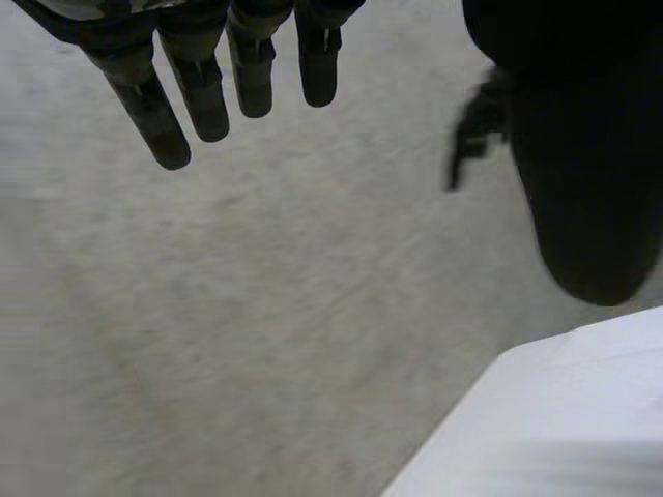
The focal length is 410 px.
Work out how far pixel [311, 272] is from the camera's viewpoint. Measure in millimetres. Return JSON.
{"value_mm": 769}
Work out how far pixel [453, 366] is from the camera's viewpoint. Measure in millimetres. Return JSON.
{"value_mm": 821}
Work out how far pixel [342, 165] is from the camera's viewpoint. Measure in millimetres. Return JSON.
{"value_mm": 908}
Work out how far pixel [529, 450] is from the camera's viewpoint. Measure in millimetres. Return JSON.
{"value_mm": 509}
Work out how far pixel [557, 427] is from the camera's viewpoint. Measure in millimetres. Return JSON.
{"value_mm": 516}
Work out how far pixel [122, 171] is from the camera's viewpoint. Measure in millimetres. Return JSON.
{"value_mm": 693}
